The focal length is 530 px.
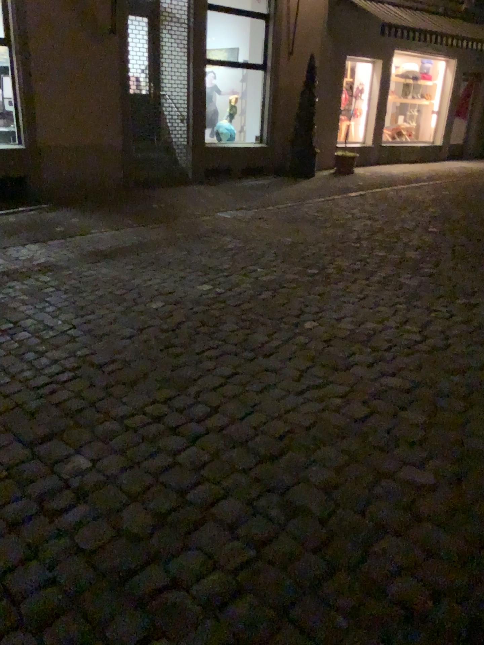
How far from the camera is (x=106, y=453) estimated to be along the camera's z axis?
2270mm

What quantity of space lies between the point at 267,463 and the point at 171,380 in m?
0.90

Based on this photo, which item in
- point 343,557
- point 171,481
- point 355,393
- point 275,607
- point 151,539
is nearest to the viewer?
point 275,607

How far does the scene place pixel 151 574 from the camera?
1662 millimetres

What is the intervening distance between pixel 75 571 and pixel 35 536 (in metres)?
0.24

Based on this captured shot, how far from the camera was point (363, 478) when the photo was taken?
2.05m

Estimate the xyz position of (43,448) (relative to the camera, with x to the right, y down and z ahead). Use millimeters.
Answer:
(-871, 585, 2336)

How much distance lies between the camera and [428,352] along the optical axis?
122 inches

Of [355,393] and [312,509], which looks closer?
[312,509]

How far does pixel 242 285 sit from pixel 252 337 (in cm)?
118

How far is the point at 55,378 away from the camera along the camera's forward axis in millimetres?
2990

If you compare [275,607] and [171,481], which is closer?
[275,607]

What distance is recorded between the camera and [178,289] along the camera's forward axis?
14.6 ft

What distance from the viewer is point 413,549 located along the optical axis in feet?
5.61

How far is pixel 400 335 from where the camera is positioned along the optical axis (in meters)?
3.36

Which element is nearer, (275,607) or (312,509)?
(275,607)

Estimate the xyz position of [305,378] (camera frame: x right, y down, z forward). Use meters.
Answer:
(0.34, 0.34, 2.86)

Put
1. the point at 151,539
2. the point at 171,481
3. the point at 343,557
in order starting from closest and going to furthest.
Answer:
1. the point at 343,557
2. the point at 151,539
3. the point at 171,481

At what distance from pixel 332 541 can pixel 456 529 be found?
42 centimetres

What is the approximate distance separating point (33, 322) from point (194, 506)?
244 centimetres

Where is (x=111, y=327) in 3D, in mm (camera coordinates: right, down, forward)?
(-905, 84, 3695)

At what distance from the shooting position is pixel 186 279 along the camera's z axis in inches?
185

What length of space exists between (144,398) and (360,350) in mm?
1310
